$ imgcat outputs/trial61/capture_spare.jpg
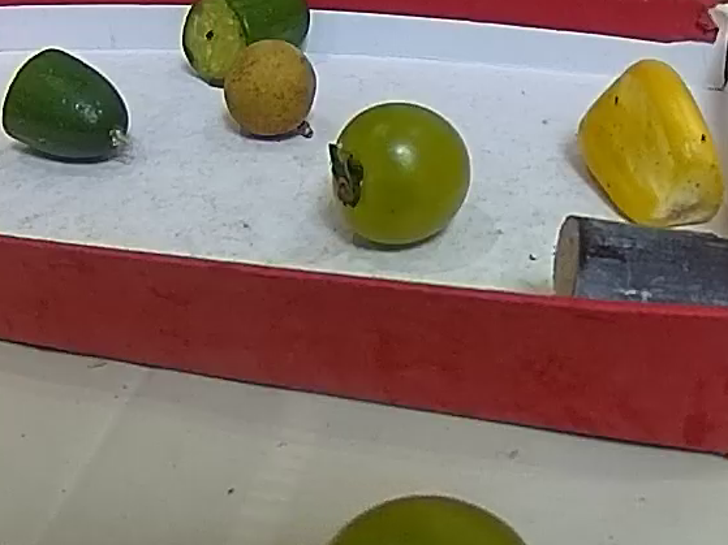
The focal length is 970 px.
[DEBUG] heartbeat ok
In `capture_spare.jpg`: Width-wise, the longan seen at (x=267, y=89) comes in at three centimetres.
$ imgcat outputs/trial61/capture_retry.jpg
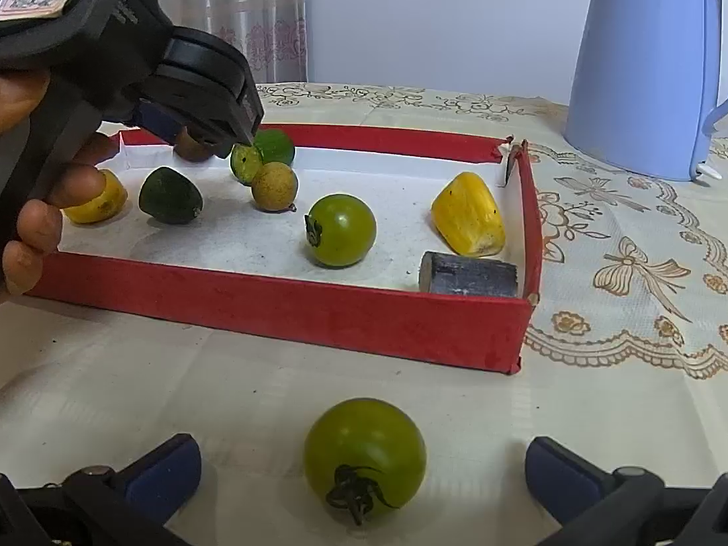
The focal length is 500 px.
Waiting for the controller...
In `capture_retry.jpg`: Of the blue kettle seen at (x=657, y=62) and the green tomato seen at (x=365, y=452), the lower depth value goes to the green tomato.
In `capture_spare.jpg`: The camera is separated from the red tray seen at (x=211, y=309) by nineteen centimetres.
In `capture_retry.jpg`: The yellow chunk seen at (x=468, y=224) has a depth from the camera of twenty-four centimetres.
